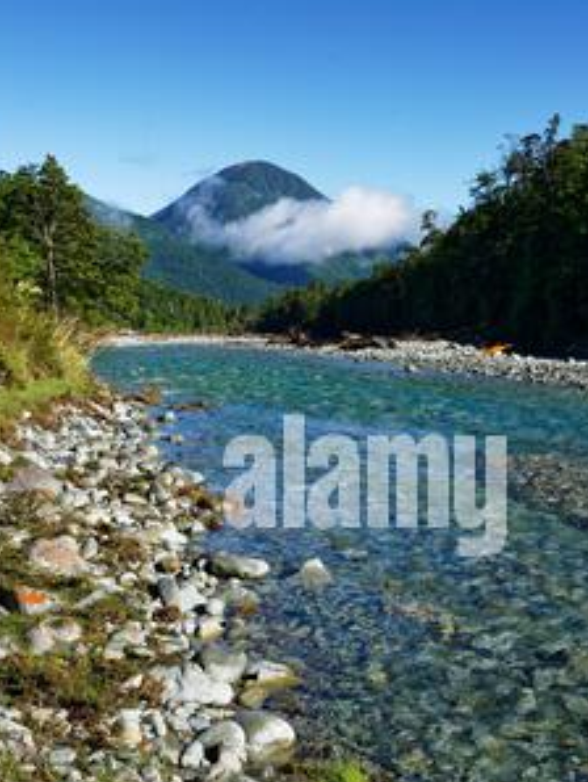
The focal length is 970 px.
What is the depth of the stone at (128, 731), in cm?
725.0
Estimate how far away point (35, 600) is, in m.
9.078
